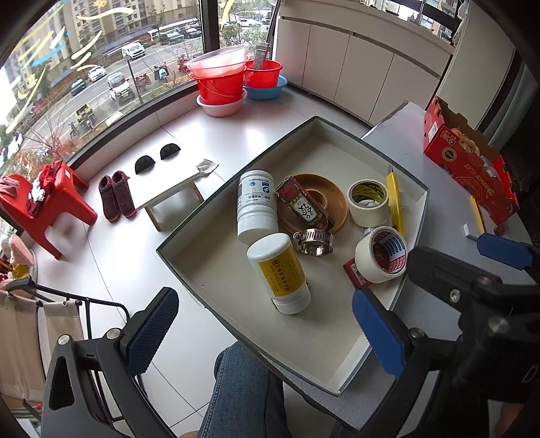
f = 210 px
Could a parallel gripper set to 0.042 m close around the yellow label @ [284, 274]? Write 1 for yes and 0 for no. 1
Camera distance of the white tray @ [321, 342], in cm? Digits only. 17.2
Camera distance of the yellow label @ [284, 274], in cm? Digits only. 14.6
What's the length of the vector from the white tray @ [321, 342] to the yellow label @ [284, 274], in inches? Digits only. 3.6
